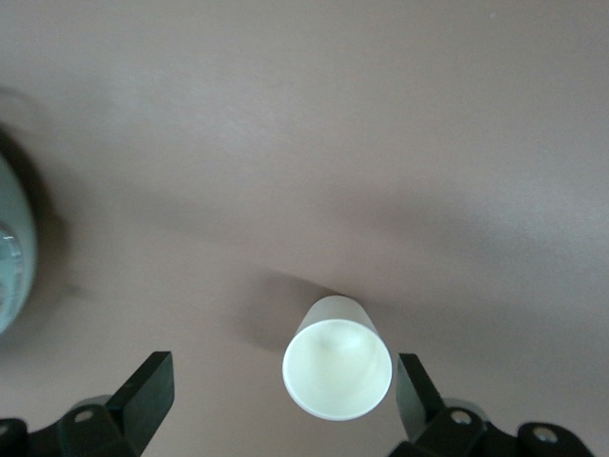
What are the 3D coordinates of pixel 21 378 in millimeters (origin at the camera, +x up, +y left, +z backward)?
(-151, 286, -382)

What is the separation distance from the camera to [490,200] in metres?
0.321

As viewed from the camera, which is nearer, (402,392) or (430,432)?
(430,432)

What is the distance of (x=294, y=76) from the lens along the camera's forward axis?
31.6 cm

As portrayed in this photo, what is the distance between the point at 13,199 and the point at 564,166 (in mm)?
456

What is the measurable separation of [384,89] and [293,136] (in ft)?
0.278

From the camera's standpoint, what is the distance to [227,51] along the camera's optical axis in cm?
31.6

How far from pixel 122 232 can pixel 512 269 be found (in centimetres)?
35.1

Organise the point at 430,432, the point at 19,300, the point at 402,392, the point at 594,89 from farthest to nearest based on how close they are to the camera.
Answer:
the point at 19,300 → the point at 594,89 → the point at 402,392 → the point at 430,432

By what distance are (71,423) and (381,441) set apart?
0.334 meters

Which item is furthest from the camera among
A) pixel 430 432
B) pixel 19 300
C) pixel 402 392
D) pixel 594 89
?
pixel 19 300

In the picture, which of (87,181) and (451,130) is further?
(87,181)

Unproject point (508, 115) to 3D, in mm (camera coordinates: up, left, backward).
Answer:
(93, -168, -309)

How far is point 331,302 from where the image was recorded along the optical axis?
0.318 m

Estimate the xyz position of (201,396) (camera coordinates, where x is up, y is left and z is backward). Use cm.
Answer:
(-16.5, 10.1, -37.1)

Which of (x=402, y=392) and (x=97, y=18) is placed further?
(x=97, y=18)

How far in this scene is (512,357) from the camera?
0.342 m

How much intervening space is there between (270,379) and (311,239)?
0.468 ft

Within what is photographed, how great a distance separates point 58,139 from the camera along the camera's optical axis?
1.111 feet

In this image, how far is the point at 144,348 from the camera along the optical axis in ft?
1.204

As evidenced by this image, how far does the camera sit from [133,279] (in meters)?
0.356

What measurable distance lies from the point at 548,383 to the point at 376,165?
256 millimetres

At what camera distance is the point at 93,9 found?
0.318 meters
